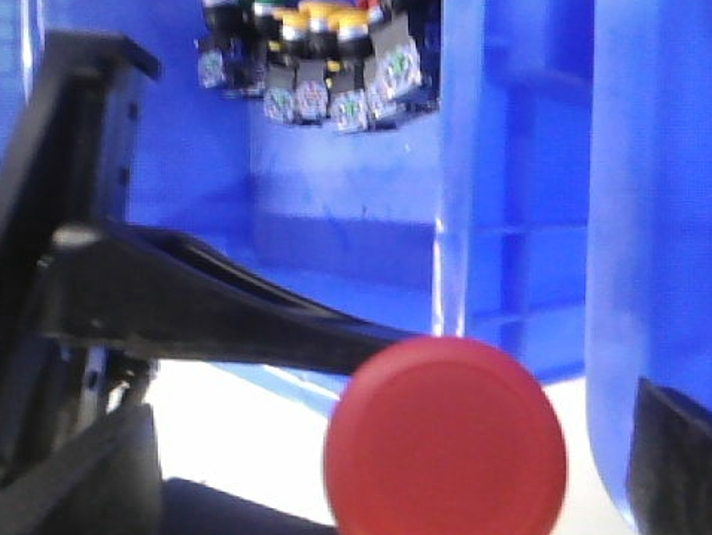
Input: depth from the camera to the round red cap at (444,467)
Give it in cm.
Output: 10.6 cm.
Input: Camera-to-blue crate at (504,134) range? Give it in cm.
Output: 19.7 cm.
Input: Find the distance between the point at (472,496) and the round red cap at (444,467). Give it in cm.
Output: 0.6 cm.
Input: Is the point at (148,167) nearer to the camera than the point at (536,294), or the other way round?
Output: The point at (536,294).
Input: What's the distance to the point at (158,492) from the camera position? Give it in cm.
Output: 11.9 cm.
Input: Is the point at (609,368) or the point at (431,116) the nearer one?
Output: The point at (609,368).
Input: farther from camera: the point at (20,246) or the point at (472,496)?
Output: The point at (20,246).
